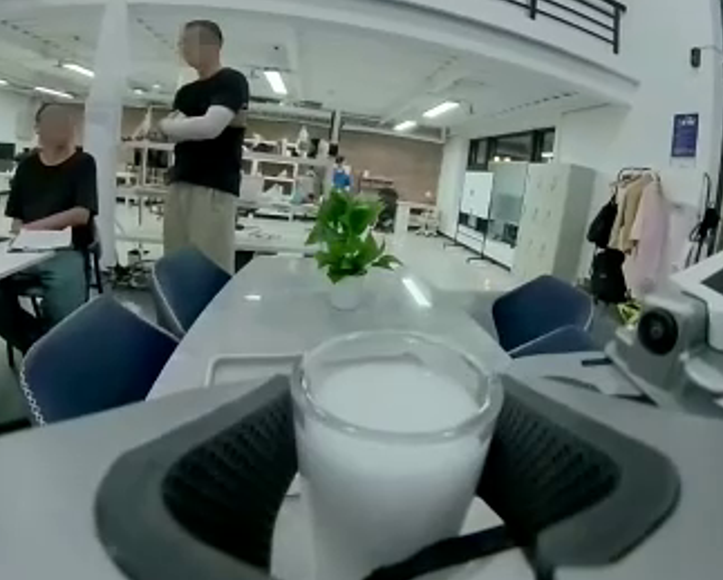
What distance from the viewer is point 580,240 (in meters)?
3.766

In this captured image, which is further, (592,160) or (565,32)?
(592,160)

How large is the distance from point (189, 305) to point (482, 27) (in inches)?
125.64

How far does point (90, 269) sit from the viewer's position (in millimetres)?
1481

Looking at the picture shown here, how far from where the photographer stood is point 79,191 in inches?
55.02

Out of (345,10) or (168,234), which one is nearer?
(168,234)

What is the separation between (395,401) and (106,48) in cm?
352.1

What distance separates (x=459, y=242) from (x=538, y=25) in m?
4.068

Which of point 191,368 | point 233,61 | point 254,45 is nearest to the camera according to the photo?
point 191,368

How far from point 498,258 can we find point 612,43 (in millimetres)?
3700

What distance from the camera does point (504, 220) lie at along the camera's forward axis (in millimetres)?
5282

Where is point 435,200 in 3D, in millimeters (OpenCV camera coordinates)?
(1409, -1691, 6186)

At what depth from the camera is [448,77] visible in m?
3.600

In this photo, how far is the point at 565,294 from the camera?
98.2cm

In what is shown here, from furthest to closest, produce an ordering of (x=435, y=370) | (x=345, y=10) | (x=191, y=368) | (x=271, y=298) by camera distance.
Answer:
(x=345, y=10), (x=271, y=298), (x=191, y=368), (x=435, y=370)

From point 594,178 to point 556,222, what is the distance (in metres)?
0.772

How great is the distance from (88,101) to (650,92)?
218.04 inches

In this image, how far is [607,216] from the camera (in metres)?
2.863

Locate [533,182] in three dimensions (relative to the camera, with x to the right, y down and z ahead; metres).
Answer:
(2.368, -1.413, 4.113)

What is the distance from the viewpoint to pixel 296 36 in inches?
118.34

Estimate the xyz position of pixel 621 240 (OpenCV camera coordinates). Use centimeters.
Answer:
(246.9, -37.4, 268.8)

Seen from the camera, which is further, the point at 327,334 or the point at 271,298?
the point at 271,298

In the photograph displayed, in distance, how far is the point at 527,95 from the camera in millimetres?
3970
